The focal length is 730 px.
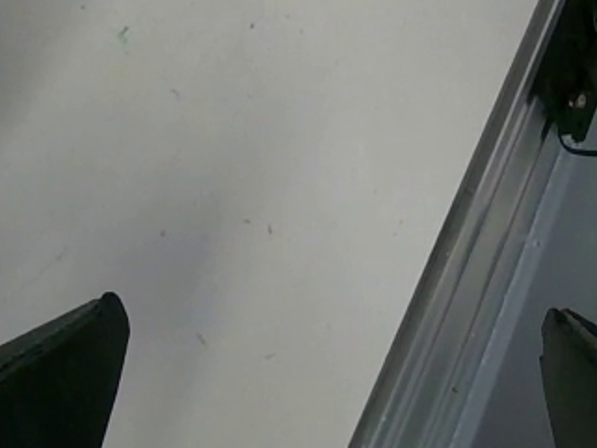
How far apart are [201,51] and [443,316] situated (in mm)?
217

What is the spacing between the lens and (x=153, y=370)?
0.30 metres

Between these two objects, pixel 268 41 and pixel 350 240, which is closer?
pixel 268 41

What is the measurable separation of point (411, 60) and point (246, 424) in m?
0.21

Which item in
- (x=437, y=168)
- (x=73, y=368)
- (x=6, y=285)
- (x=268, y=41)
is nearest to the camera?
(x=73, y=368)

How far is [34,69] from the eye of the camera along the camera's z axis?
0.27m

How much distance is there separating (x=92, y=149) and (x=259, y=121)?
82 mm

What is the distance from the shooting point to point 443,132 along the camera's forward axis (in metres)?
0.43

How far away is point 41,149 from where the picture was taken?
0.27m

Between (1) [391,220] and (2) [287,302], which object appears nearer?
(2) [287,302]

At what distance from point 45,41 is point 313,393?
0.20m

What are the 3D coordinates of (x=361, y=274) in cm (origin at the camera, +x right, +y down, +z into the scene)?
(3.4, 2.7, 38.4)

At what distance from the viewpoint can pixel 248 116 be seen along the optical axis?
1.081 ft

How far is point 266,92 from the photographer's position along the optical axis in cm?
33.5

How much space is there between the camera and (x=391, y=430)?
40.4 cm

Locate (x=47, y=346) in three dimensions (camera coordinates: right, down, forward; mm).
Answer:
(-40, 20, 119)

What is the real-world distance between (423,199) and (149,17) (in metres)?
0.19

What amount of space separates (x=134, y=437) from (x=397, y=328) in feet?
0.54

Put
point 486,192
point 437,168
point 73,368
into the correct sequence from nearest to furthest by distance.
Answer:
point 73,368
point 437,168
point 486,192

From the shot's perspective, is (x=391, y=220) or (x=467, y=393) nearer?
(x=391, y=220)

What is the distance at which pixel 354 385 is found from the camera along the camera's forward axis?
38.4cm

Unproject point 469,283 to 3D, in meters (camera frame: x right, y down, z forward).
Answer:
(0.107, 0.037, 0.447)

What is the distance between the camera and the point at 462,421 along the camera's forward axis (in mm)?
448
